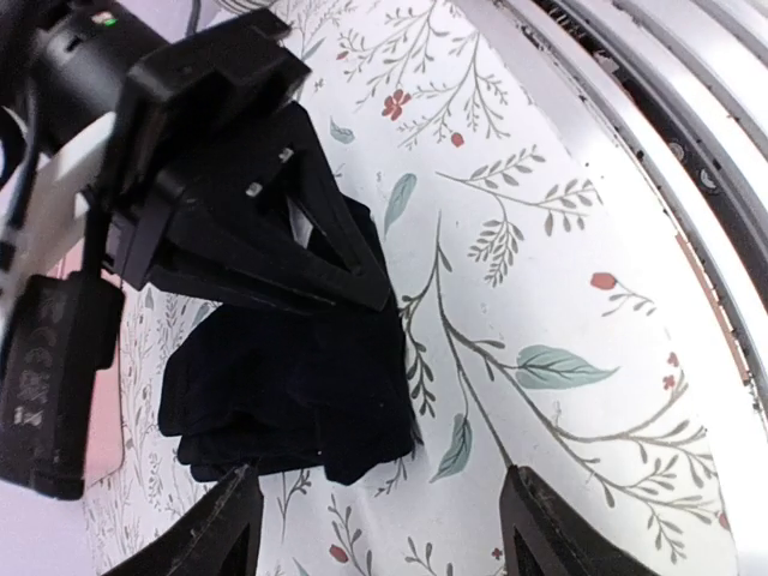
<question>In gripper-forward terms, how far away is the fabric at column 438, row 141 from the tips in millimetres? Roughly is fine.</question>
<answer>approximately 122 mm</answer>
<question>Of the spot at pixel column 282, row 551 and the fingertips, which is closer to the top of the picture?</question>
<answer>the fingertips</answer>
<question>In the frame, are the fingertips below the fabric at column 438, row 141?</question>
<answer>yes</answer>
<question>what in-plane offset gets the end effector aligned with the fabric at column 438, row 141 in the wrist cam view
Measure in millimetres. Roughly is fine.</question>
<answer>25 mm to the right, 69 mm up</answer>
